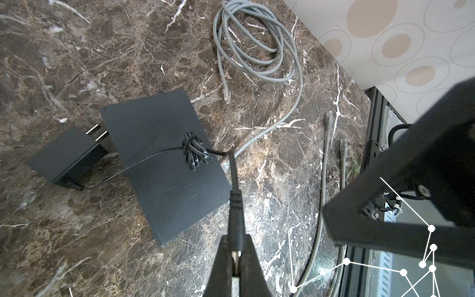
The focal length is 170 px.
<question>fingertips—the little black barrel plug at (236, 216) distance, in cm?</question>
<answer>About 2.3 centimeters.</answer>
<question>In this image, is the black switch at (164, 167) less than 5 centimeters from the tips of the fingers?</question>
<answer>Nope.</answer>
